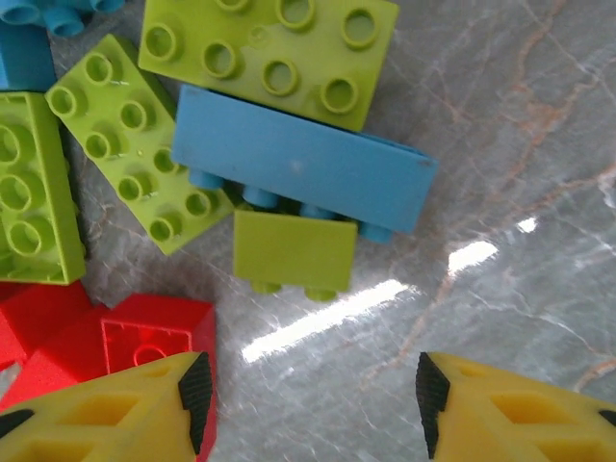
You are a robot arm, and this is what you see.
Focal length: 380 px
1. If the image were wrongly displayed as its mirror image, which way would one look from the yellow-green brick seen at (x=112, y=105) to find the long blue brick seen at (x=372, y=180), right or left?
Left
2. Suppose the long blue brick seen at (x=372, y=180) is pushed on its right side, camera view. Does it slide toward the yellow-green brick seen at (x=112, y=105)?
Yes
